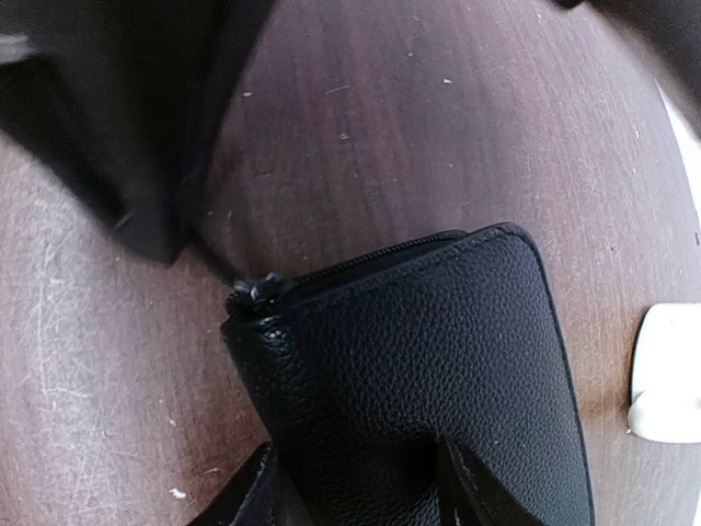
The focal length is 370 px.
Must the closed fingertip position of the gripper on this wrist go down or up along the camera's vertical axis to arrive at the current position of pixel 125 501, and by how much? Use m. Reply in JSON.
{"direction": "down", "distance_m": 0.019}

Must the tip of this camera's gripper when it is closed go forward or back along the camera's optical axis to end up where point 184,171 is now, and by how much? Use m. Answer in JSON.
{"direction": "back", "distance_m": 0.032}

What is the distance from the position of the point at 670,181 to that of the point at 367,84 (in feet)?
1.18

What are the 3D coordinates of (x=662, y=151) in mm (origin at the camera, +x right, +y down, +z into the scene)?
(325, -116, 289)

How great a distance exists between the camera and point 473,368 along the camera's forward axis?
4.06 inches

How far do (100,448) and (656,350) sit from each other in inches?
11.31

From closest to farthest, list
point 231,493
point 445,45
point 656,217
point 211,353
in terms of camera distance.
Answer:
point 231,493 → point 211,353 → point 445,45 → point 656,217

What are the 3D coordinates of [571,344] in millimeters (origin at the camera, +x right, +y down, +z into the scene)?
(112, 44, 168)

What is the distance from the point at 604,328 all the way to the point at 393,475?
169 mm

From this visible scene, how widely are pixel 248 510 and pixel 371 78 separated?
15.0cm

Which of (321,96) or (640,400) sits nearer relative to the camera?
(321,96)

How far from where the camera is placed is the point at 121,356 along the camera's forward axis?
0.09 m

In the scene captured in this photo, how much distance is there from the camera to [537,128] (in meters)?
0.18

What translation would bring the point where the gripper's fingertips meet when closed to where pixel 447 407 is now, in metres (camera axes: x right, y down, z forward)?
(0.024, -0.014, 0.005)

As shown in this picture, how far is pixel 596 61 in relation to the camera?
249mm

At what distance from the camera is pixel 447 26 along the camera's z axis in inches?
6.55

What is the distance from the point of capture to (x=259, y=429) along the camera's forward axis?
0.10m

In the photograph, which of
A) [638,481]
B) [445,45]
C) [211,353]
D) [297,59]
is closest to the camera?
[211,353]

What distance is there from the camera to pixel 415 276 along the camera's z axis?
0.10 m

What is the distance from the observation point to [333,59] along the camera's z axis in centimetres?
13.4

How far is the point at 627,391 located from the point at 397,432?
0.669 feet

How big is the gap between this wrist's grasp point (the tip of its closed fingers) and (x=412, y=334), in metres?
0.04

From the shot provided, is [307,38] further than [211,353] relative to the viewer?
Yes

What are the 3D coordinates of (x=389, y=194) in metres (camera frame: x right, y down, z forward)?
(0.012, -0.024, 0.134)

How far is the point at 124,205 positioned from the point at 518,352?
0.12m

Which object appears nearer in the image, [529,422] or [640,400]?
[529,422]

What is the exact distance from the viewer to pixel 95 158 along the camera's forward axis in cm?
6.3
